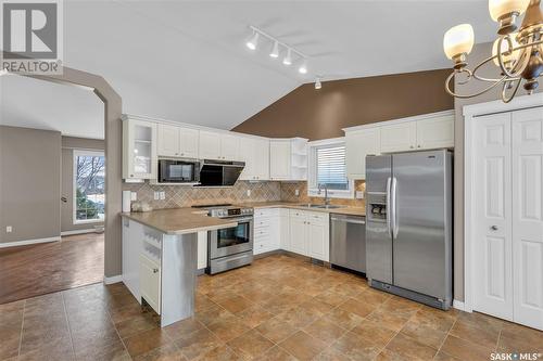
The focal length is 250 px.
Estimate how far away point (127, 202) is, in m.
3.58
